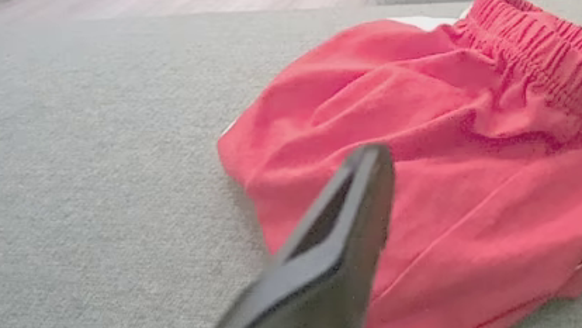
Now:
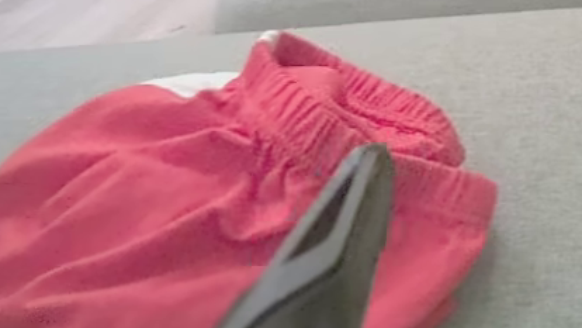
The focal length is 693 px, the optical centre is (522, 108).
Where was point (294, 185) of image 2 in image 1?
[534, 96]
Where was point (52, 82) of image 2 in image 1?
[265, 33]
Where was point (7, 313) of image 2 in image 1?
[315, 175]
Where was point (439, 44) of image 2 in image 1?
out of view
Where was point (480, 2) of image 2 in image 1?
out of view
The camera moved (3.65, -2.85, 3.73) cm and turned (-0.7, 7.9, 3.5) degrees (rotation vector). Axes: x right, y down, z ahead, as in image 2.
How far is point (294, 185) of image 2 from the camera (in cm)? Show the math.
Same point in image 1: (534, 96)
Lens distortion: small
With the camera's turn undone = (534, 96) rotated by (0.7, -7.9, -3.5) degrees = (437, 90)
Disparity in x = 437 - 294 = 143 px
Pixels from centre = 437 - 522 = -85 px
Depth = (focal length · move right - pixels from centre · move ahead) / disparity = (693 · 3.65 - (-85) · 3.73) / 143 = (2529.45 - (-317.05)) / 143 = 2846.5 / 143 = 19.9 cm
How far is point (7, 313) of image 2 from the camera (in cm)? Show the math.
Same point in image 1: (315, 175)
Lens distortion: too large to triangulate
Estimated depth ≈ 17.2 cm
